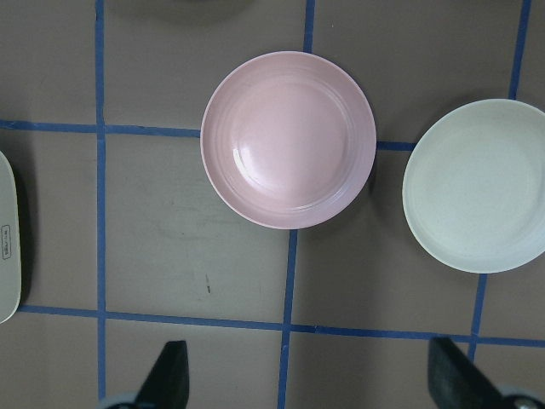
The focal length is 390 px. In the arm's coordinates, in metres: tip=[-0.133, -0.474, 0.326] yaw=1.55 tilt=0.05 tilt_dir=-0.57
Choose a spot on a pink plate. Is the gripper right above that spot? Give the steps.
Pink plate: pixel (288, 138)
Going straight down, the gripper lands at: (292, 212)
Error right in the picture ≈ -0.004 m
Error up in the picture ≈ 0.090 m
Picture right, in the arm's axes = (cos(yaw), sin(yaw)) = (cos(1.55), sin(1.55)) = (0.021, 1.000)
Picture up, in the arm's axes = (-sin(yaw), cos(yaw)) = (-1.000, 0.021)
Move = error right × picture right + error up × picture up = -0.004 × (0.021, 1.000) + 0.090 × (-1.000, 0.021) = (-0.090, -0.002) m
New position = tip + move = (-0.133, -0.474) + (-0.090, -0.002) = (-0.223, -0.476) m
Distance to move = √((-0.090)² + (-0.002)²) = 0.090 m
Lined up (within 0.02 m)? 0.090 ≥ 0.02, so no
